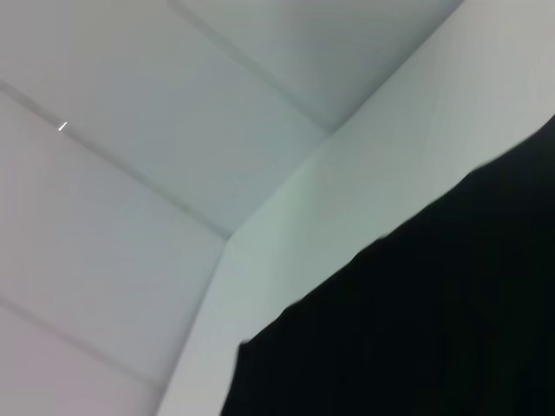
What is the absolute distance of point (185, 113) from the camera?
3.477 feet

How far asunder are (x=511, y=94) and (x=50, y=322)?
841 millimetres

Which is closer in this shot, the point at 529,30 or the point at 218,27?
the point at 529,30

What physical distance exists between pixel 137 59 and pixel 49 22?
0.557ft

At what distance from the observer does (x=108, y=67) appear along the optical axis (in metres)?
1.021

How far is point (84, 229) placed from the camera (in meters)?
1.082

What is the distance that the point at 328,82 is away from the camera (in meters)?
0.955

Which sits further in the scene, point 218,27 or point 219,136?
point 219,136

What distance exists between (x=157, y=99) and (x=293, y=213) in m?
0.364

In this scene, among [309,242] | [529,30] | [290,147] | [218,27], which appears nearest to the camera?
[529,30]

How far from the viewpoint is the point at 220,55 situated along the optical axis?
95.7 cm

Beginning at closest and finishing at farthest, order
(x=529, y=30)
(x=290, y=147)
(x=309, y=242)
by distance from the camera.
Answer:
(x=529, y=30)
(x=309, y=242)
(x=290, y=147)

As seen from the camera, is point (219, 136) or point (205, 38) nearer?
point (205, 38)

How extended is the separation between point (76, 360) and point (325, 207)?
53.5cm

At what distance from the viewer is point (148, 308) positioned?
3.551 ft

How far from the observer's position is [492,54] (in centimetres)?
62.6

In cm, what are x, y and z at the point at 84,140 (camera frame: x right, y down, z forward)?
(-43.4, -15.0, 115.8)

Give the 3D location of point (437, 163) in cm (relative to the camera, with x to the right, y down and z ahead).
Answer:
(17.3, -5.2, 59.1)

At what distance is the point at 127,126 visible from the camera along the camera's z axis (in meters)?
1.113

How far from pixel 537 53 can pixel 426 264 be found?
0.825 ft

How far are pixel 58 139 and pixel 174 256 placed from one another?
0.352 m

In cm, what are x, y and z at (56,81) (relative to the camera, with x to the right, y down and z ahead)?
(-45.5, -25.9, 106.7)

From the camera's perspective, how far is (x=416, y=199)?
58.3cm
